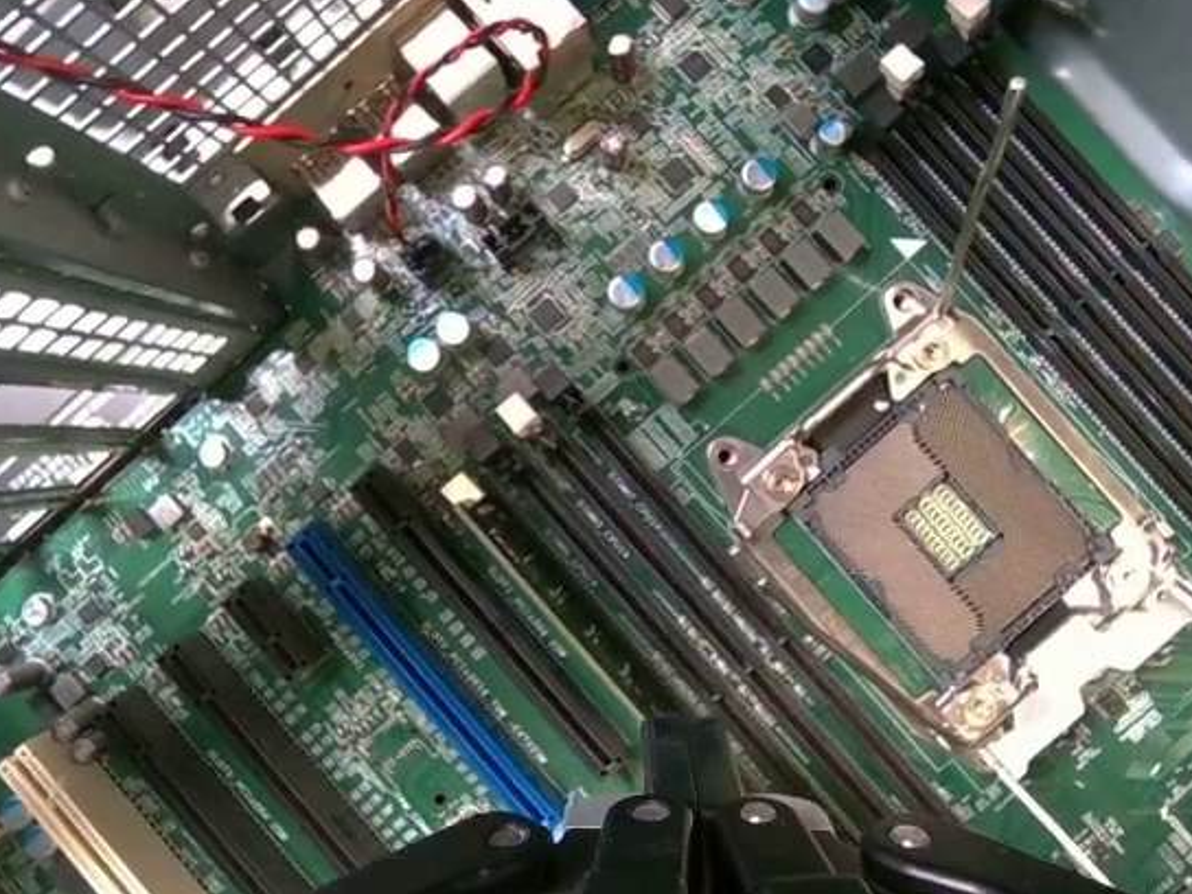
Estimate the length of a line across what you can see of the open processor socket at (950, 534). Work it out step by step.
Actual span ~ 7.8 cm
Edges: (828, 644), (1073, 425)
Span in the image = sqrt((1073 - 828)**2 + (644 - 425)**2) = 329 px
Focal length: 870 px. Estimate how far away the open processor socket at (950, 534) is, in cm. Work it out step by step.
Distance = focal length * actual span / span in the image = 870 * 7.8 / 329 = 20.6 cm
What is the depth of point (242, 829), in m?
0.206
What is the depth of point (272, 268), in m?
0.212
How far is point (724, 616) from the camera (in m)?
0.207
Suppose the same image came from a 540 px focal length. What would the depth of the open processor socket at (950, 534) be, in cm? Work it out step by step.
Distance = focal length * actual span / span in the image = 540 * 7.8 / 329 = 12.8 cm
